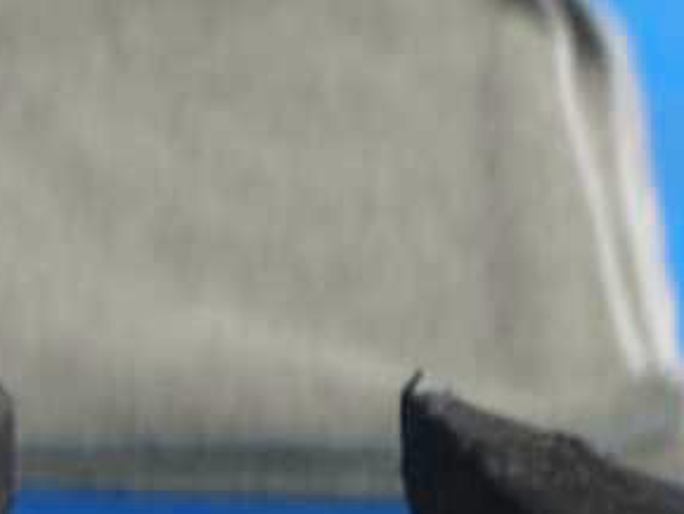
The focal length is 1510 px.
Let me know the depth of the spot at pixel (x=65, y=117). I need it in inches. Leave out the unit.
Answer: 18.8
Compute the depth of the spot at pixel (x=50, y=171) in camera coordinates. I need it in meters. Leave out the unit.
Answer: 0.460
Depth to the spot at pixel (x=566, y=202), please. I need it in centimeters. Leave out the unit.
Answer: 46.5
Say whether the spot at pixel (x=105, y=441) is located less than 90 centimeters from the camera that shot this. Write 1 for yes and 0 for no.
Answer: 1
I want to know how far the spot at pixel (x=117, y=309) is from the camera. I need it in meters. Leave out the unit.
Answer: 0.420
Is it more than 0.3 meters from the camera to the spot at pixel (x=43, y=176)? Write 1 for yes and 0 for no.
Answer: 1
